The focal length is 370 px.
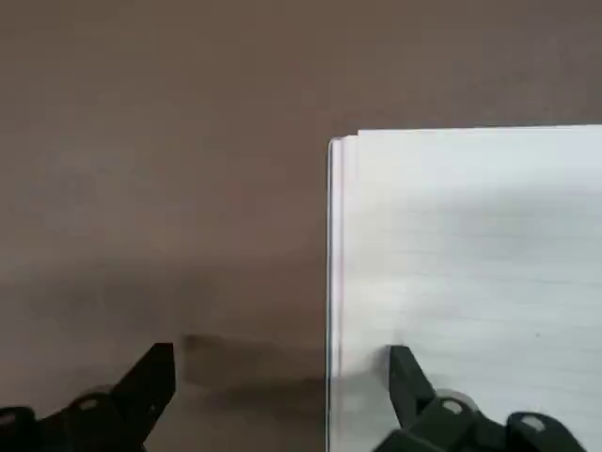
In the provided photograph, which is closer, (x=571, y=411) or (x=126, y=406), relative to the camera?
(x=126, y=406)

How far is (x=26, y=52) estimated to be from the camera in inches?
6.31

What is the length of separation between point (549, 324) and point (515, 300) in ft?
0.050

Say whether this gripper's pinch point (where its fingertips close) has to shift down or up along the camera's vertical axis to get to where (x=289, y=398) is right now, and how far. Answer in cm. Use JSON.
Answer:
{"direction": "down", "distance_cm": 2.0}

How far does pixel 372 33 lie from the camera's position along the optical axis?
0.147 m

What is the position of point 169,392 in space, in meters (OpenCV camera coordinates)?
(-0.050, 0.061, 0.137)

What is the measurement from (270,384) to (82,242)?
4.08 inches

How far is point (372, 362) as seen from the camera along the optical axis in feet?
0.477

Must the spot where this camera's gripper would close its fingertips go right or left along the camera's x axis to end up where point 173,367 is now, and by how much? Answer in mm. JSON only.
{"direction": "left", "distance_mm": 42}

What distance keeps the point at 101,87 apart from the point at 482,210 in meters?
0.167

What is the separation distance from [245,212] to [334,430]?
3.84 inches

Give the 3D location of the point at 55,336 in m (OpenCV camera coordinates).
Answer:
(-0.112, 0.048, 0.163)

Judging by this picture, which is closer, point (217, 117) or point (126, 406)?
point (126, 406)

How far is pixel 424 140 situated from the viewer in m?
0.139

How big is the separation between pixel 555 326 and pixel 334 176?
0.101m

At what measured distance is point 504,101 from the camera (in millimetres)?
143

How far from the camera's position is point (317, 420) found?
0.503 feet

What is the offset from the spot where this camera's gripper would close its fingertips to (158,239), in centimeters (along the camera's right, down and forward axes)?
(-5.4, -4.7, 0.2)

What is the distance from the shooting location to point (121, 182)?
158 mm

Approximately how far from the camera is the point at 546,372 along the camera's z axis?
0.450 feet

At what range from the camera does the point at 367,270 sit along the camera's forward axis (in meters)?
0.144

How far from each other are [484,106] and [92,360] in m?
0.198

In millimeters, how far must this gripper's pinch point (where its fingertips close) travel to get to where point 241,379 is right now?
22

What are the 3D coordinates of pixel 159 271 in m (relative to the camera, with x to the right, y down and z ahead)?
(-0.062, 0.018, 0.158)
